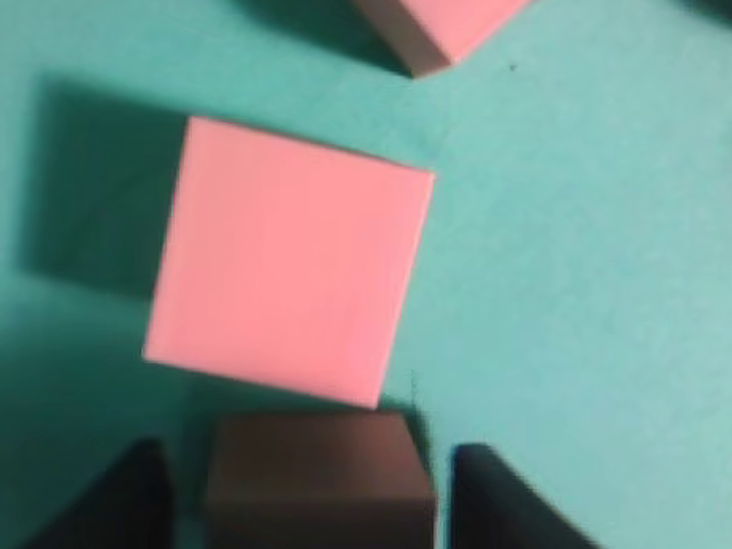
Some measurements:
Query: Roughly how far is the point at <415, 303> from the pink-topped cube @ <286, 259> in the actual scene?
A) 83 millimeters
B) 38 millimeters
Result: B
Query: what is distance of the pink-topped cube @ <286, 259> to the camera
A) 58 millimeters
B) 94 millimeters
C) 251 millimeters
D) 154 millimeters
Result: B
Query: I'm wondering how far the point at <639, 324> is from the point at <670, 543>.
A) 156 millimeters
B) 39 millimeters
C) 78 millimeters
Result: B
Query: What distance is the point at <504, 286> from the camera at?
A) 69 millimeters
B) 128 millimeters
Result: B
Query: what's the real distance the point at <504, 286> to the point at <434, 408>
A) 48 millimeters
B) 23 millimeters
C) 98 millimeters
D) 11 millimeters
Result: B
